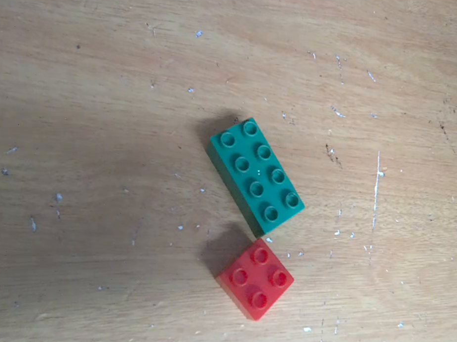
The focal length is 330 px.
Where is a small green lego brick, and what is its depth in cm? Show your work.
Position in the image: (241, 153)
Edge pixels: (227, 130), (282, 224)
Span in pixels = sqrt((282 - 227)**2 + (224 - 130)**2) = 109 px
Real span ~ 6.4 cm
Distance from the camera = focal length * real span / span in pixels = 330 * 6.4 / 109 = 19.4 cm
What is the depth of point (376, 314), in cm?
23.3
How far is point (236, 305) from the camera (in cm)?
20.1
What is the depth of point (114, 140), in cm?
19.7
